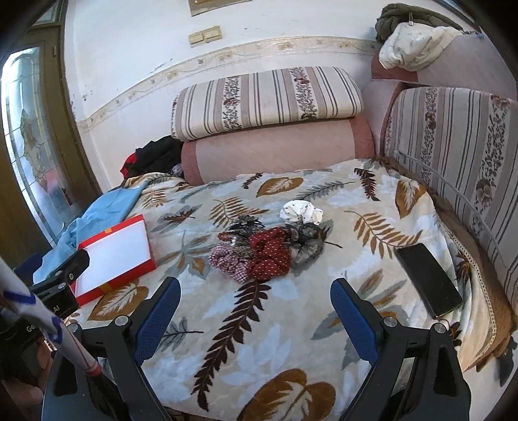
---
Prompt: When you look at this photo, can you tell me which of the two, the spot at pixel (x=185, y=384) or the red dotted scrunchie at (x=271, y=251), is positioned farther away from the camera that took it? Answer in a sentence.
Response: The red dotted scrunchie at (x=271, y=251) is the more distant one.

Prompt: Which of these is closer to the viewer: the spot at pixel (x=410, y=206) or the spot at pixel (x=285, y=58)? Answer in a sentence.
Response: The spot at pixel (x=410, y=206) is in front.

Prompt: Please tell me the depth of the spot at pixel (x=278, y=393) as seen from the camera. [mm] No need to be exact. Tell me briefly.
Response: 178 mm, roughly.

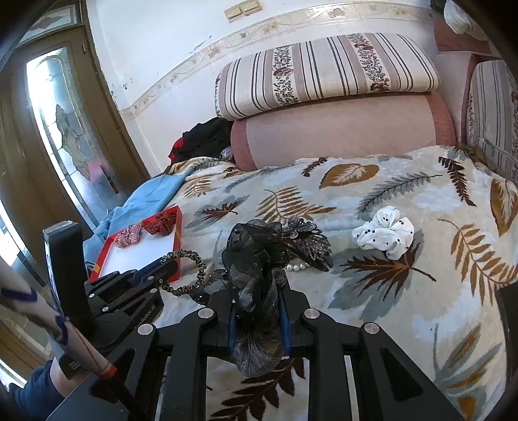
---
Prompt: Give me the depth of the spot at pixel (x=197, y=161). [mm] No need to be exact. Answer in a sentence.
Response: It's 776 mm away.

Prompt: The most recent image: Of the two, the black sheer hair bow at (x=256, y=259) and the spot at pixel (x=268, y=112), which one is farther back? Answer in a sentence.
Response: That would be the spot at pixel (x=268, y=112).

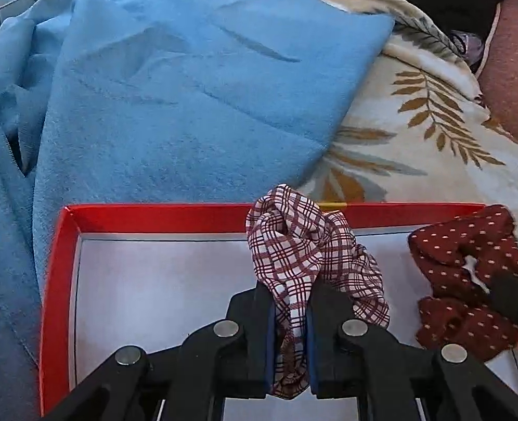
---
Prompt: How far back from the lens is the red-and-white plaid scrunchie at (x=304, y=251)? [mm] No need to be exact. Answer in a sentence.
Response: I'd estimate 108 mm.

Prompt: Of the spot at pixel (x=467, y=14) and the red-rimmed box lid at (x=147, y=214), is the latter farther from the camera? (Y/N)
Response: N

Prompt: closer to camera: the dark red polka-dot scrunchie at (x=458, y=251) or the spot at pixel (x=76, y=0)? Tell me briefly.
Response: Going with the dark red polka-dot scrunchie at (x=458, y=251).

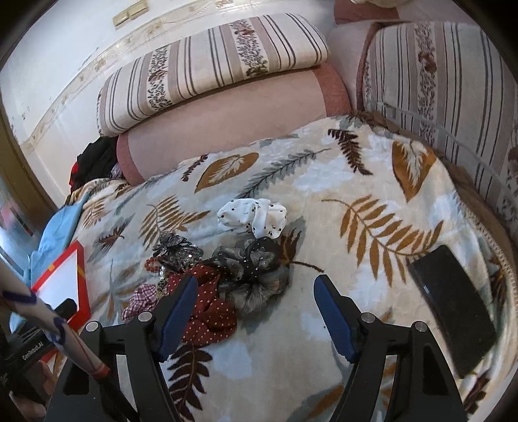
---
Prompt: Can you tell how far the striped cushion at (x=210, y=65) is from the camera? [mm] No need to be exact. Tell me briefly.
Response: 394 mm from the camera.

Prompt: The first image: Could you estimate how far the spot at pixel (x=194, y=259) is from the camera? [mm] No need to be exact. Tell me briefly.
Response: Looks like 411 mm.

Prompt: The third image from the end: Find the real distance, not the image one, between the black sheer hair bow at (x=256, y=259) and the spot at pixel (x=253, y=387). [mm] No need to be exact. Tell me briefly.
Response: Around 151 mm.

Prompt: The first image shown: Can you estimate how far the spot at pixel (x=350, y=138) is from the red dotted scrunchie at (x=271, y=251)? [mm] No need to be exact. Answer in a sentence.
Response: The distance is about 600 mm.

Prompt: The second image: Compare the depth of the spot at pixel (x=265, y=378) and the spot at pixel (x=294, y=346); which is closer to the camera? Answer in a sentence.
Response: The spot at pixel (x=294, y=346) is nearer the lens.

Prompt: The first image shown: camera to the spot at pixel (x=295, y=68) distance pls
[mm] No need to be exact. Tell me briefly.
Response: 645 mm.

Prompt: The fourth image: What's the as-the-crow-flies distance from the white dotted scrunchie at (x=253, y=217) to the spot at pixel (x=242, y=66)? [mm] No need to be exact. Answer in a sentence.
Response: My estimate is 422 mm.

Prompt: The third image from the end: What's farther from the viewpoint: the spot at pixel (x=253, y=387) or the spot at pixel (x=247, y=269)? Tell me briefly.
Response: The spot at pixel (x=253, y=387), by depth.

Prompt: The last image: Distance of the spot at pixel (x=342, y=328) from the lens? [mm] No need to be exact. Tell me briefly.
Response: Depth: 72 mm.

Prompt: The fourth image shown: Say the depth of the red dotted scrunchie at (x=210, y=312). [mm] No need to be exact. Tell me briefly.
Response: 173 mm, roughly.

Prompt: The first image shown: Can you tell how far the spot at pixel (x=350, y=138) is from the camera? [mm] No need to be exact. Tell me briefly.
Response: 651 mm or so.

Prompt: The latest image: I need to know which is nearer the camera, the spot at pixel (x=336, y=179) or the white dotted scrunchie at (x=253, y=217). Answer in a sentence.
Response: The white dotted scrunchie at (x=253, y=217) sits closer.

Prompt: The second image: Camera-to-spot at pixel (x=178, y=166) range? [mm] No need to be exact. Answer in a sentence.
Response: I'd estimate 851 mm.

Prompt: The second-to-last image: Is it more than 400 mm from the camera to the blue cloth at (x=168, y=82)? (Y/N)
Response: N

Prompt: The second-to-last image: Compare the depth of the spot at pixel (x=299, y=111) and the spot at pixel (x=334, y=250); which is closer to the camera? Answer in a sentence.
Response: The closer one is the spot at pixel (x=334, y=250).

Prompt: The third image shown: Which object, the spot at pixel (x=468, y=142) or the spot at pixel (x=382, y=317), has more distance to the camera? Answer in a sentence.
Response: I think the spot at pixel (x=468, y=142).

